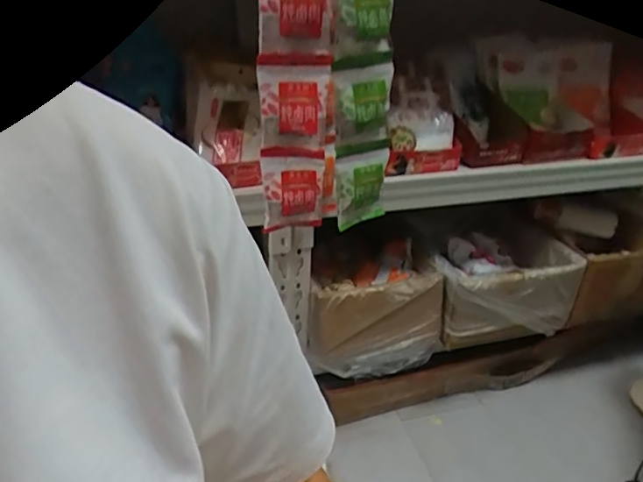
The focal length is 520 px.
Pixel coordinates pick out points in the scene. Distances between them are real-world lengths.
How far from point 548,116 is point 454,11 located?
36.1 centimetres

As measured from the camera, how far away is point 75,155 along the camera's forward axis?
17.1cm

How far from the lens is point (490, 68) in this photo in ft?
3.365

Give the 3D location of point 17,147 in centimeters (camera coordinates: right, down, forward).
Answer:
(-9.4, -2.9, 16.0)

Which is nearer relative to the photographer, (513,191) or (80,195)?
(80,195)

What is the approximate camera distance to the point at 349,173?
29.76 inches

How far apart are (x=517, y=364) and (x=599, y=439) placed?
23.0cm

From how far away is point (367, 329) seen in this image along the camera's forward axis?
3.266 feet

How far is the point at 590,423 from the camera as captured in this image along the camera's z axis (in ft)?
3.758

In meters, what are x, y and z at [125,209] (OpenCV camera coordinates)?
(-0.068, -0.011, 0.179)

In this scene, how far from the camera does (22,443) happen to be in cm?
14.7

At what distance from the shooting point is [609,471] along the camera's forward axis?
1.059 m

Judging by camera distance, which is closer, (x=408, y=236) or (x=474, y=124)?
(x=474, y=124)

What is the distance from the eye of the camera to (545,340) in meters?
1.266

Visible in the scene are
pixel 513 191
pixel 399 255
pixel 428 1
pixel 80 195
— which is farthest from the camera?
pixel 399 255

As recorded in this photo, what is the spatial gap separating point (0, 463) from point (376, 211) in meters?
0.704

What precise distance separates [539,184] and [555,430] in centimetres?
54.9

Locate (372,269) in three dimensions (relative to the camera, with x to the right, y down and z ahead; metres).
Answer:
(0.109, 0.060, 1.099)

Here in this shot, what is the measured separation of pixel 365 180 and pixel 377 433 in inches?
23.88

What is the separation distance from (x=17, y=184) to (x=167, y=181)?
0.159ft

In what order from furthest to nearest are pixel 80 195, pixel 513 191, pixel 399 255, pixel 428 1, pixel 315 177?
pixel 399 255 > pixel 513 191 > pixel 428 1 > pixel 315 177 > pixel 80 195

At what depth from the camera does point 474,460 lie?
1.087 meters
